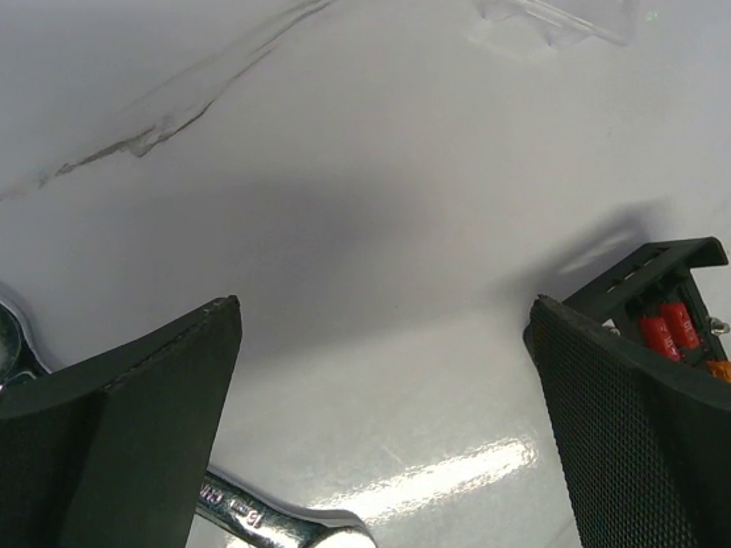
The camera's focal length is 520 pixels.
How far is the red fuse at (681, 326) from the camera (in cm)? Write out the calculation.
True size: about 2.0 cm
Edge pixels: (670, 303), (692, 348)
Apparent size = sqrt((692 - 670)^2 + (348 - 303)^2) = 50 px
Depth = focal length * true size / apparent size = 520 * 2.0 / 50 = 20.8 cm
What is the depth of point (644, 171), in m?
0.247
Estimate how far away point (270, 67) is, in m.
0.189
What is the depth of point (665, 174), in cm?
25.1
